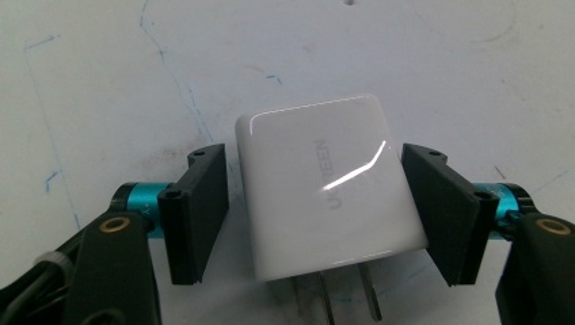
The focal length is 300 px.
Query: What's the camera depth reading for the white wall charger at pixel (326,188)? Reply in plain English.
Result: It's about 8.2 centimetres away.
Query: distance camera the surface at (473,126)
Reply in plain English.
Result: 11.7 centimetres from the camera.
Query: Is the surface at (361,274) nearer to the point the photo was taken from than the surface at (73,81)?
Result: yes
Query: Which is closest to the camera between the surface at (294,279) and the surface at (126,54)? Reply in plain English.
Result: That's the surface at (294,279).
Query: Distance, the surface at (259,73) to the surface at (361,274)? Reply in plain English.
Result: About 8.8 centimetres apart.
Query: Could you estimate how far the surface at (259,73) is from the camera? Reply in plain English.
Result: About 12.6 centimetres from the camera.
Query: Tell me the distance between the camera and the surface at (30,104). Reply in plain English.
Result: It's 12.0 centimetres away.
